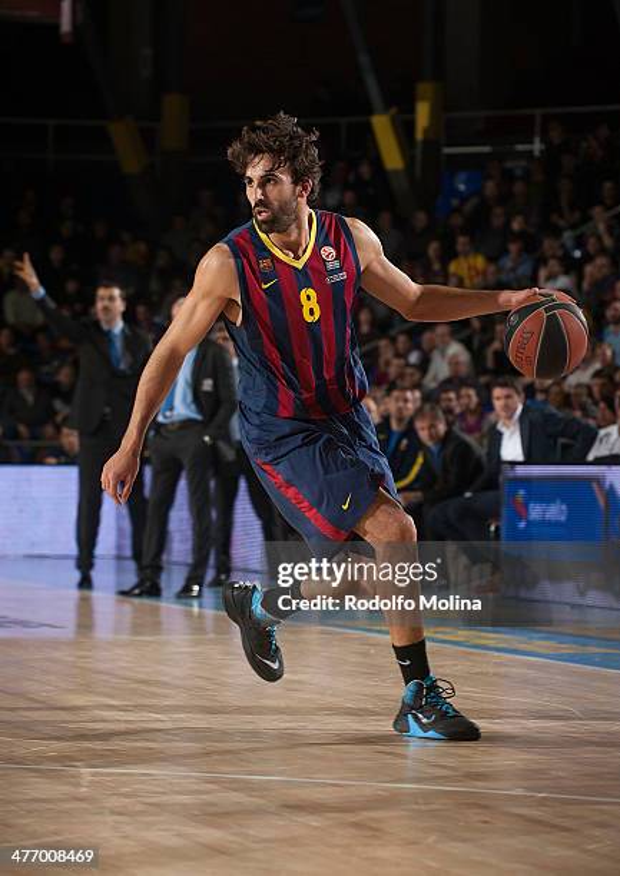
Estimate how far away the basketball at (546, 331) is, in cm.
545.7
